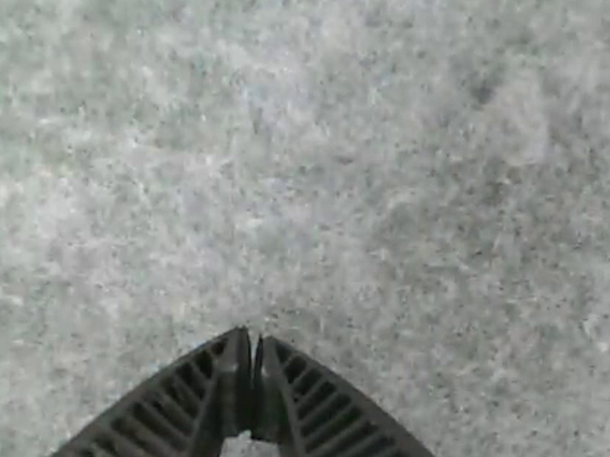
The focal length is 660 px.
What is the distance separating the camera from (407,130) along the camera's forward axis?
0.476 ft

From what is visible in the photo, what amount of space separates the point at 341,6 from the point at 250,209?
0.160ft

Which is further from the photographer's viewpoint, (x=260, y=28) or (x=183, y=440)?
(x=260, y=28)

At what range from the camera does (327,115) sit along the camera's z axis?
0.142 m

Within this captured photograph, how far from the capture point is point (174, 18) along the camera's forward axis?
5.42 inches

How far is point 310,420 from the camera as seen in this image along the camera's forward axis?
0.102m

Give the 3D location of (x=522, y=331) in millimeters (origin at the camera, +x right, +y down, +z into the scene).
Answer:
(48, 23, 146)

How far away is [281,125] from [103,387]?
0.064m

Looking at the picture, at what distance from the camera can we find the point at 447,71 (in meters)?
0.148

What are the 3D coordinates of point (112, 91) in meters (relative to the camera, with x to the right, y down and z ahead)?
(-0.039, -0.027, 0.134)

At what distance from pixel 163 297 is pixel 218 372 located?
27mm

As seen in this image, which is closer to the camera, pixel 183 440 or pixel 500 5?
pixel 183 440

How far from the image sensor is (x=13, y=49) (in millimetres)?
131

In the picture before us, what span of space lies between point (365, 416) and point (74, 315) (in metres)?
0.062

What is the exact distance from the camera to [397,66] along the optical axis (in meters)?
0.146

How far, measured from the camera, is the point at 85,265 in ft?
0.426

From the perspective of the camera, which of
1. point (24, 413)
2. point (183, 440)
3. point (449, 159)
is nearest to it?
point (183, 440)

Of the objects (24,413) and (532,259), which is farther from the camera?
(532,259)

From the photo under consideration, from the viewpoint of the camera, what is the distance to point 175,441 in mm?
97

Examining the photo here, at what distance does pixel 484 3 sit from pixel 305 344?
8.6 cm

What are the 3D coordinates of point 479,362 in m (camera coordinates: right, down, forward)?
(0.038, 0.029, 0.143)

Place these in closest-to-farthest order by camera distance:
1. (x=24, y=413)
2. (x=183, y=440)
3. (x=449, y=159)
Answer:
(x=183, y=440)
(x=24, y=413)
(x=449, y=159)

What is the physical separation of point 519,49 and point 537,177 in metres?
0.029
